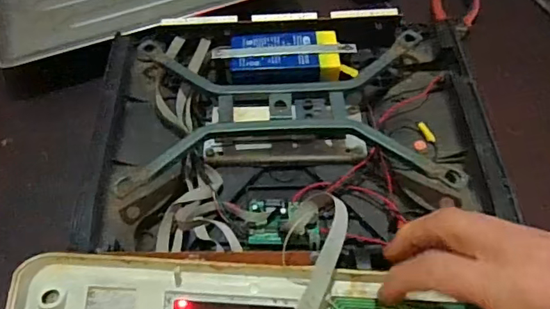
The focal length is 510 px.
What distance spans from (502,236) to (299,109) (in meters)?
0.190

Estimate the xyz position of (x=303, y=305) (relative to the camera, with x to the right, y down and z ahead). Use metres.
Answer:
(0.016, 0.089, 0.319)

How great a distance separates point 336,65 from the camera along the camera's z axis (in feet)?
1.527

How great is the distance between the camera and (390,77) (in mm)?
509

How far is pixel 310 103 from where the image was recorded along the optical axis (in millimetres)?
439

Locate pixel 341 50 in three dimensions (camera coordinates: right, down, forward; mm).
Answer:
(60, -96, 469)

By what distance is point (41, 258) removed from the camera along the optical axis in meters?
0.338

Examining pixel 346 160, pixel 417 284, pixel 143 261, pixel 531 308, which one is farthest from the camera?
pixel 346 160

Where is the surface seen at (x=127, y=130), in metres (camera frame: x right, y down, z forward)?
(-0.131, -0.021, 0.441)

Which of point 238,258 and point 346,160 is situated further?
point 346,160

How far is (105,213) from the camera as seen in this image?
397 millimetres

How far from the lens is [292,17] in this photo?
1.665ft

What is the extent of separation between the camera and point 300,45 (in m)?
0.471

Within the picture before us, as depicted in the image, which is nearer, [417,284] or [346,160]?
[417,284]

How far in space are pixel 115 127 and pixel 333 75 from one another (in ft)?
0.661

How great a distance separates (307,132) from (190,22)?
176 mm

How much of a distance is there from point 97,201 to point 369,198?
0.216 metres

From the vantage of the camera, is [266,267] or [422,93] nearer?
[266,267]

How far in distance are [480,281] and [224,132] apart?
219 mm

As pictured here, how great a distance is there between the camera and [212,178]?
426 mm

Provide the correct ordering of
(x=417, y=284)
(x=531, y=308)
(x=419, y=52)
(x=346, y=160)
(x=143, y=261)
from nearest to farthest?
(x=531, y=308), (x=417, y=284), (x=143, y=261), (x=346, y=160), (x=419, y=52)

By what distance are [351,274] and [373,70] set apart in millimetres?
195

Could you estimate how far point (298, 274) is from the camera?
0.344 m
